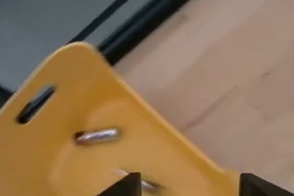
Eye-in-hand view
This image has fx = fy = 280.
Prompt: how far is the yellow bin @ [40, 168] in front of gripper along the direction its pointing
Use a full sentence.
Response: For the fingertips to be even with the yellow bin @ [40, 168], the arm must advance 14.1 cm.

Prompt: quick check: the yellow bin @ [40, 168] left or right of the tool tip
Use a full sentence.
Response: Aligning the TCP with the yellow bin @ [40, 168] requires a shift to the left.

